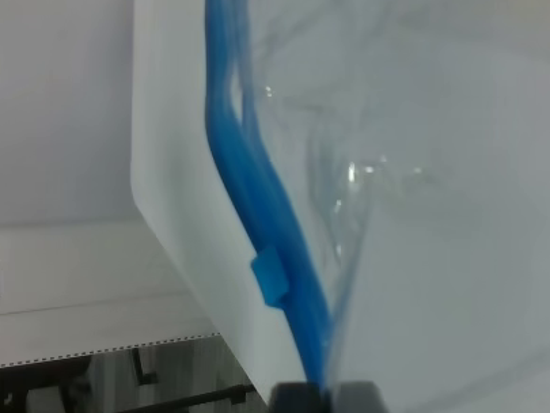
Depth check: which is nearer the camera, the surface at <11, 337> or the surface at <310, 402>? Tell me briefly.
The closer one is the surface at <310, 402>.

Compute the depth of the surface at <59, 343> in camera coordinates. No need to be exact. Tell me briefly.
I'd estimate 139 cm.

depth from camera for the surface at <420, 116>
No need to be exact. Tell me briefly.
Depth: 33 cm.

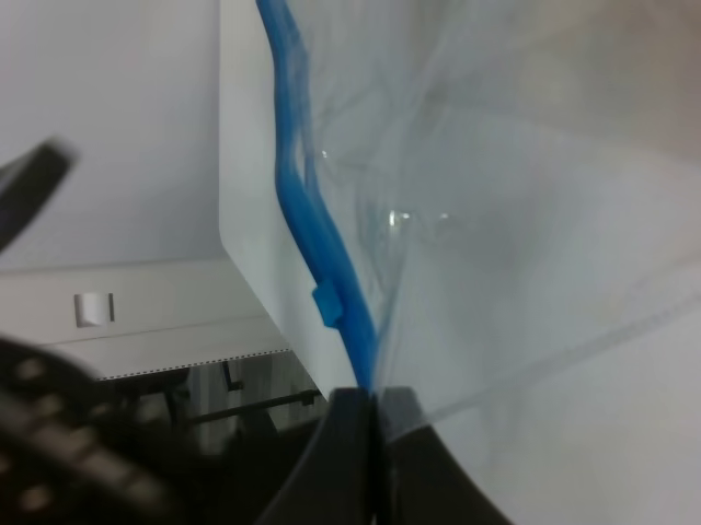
Depth check: which is nearer the camera, the surface at <621, 113> or the surface at <145, 111>? Tell me briefly.
The closer one is the surface at <621, 113>.

Compute the depth of the surface at <518, 359> in camera coordinates. No need to be exact. Tell me briefly.
I'd estimate 32 cm.

depth from camera for the surface at <679, 188>
No need to be exact. Tell me briefly.
Depth: 23 cm.

